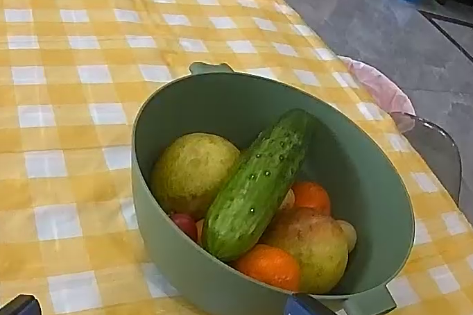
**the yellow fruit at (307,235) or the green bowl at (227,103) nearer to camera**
Closer: the yellow fruit

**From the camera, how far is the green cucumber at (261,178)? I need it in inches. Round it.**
10 inches from the camera.

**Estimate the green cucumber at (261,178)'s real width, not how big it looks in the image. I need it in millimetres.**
roughly 29 millimetres

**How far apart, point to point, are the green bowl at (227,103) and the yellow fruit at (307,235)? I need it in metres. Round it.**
Best guess: 0.12 metres.

